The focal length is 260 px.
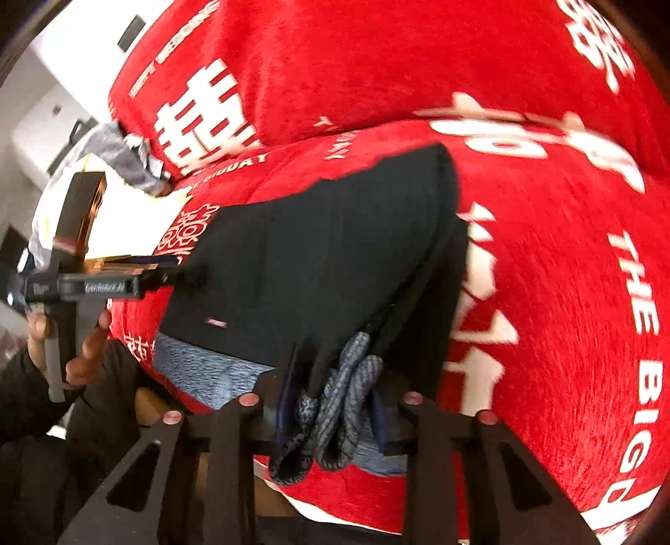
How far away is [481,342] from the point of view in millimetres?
155

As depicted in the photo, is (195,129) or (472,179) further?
(195,129)

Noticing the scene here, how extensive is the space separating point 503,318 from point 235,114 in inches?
23.96

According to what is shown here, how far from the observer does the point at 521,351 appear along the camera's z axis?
0.139 metres

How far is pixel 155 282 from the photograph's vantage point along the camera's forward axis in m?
0.164

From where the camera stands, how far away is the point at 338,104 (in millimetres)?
365

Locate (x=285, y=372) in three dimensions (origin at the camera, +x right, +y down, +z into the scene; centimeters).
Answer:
(-1.7, 3.3, 9.3)

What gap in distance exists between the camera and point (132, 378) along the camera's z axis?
0.376 m

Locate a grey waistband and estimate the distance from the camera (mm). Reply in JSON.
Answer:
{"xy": [335, 403], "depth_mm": 88}

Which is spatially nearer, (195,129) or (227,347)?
(227,347)

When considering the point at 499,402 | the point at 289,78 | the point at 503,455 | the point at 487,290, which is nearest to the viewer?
the point at 503,455

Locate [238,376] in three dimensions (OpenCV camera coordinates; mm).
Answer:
(-58, 58, 151)

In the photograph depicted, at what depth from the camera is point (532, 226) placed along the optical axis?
176mm

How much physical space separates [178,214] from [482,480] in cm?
64.2

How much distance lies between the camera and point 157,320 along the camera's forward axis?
36.9 cm

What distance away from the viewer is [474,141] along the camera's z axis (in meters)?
0.274

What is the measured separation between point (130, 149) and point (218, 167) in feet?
1.259

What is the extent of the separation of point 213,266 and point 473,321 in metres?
0.214
